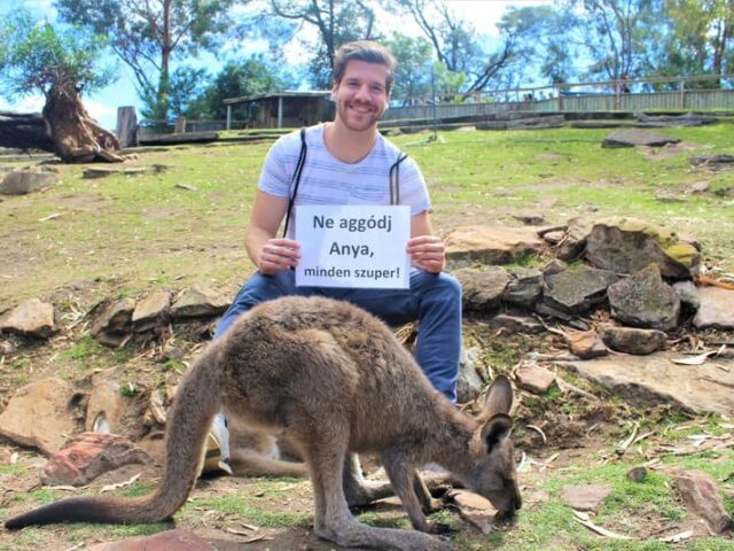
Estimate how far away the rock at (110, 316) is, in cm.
605.9
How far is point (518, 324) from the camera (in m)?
5.613
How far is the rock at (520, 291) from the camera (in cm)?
570.3
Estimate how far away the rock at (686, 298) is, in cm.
558.2
